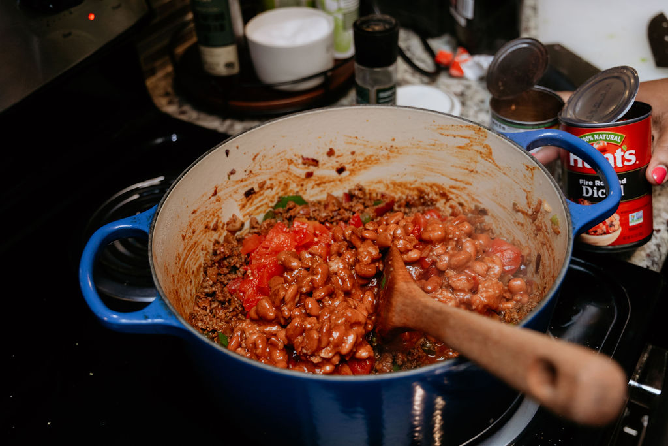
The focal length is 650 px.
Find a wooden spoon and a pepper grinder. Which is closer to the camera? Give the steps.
Wooden spoon: pixel (508, 350), depth ≈ 37.0 cm
Pepper grinder: pixel (376, 59), depth ≈ 70.2 cm
Compare the depths: 37.0 < 70.2
Answer: wooden spoon
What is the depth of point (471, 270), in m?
0.588
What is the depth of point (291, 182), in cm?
68.1
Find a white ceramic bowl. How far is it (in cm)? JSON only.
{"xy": [291, 46], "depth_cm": 74.1}
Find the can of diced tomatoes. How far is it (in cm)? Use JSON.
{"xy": [623, 151], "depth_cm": 55.5}
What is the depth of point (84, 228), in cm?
64.2
